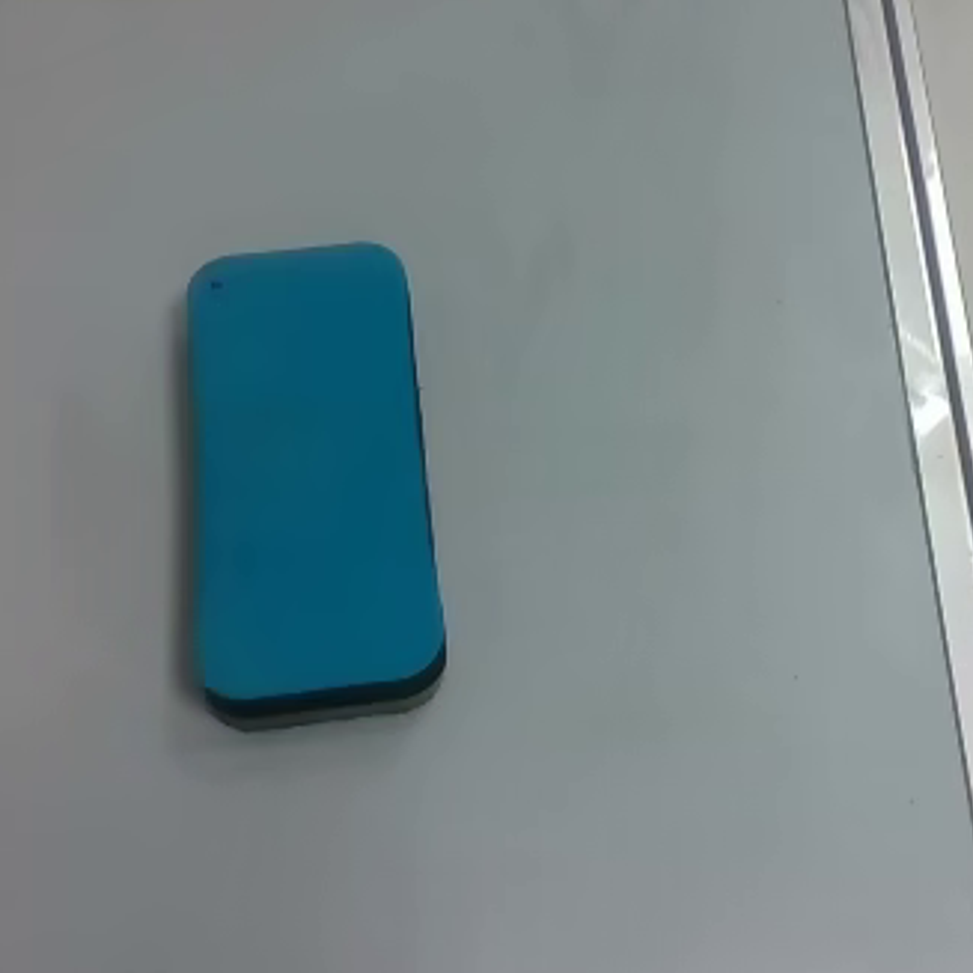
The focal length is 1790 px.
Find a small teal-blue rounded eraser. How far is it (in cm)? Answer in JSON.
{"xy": [313, 483], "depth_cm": 37.9}
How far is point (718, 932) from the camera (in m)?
0.35
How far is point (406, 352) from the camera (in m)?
0.40
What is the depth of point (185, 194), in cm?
44.2
